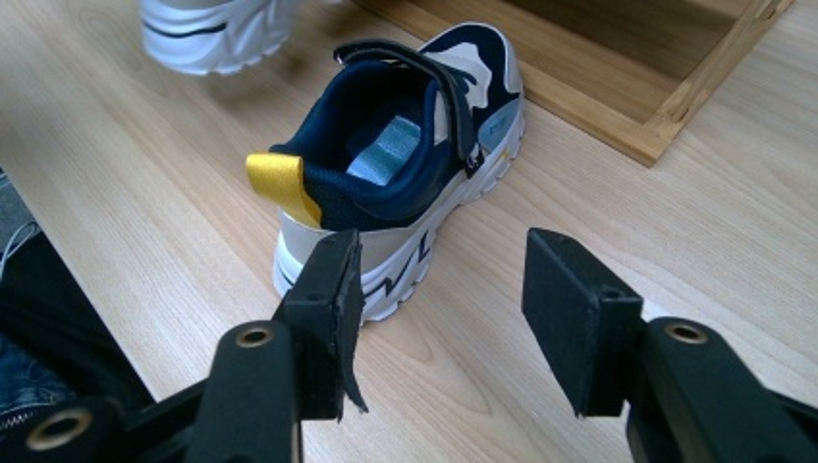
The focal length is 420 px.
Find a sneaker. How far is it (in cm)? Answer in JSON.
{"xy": [402, 149], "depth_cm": 22.4}
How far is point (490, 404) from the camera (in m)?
0.212
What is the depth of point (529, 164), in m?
0.280
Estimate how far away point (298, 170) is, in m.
0.149
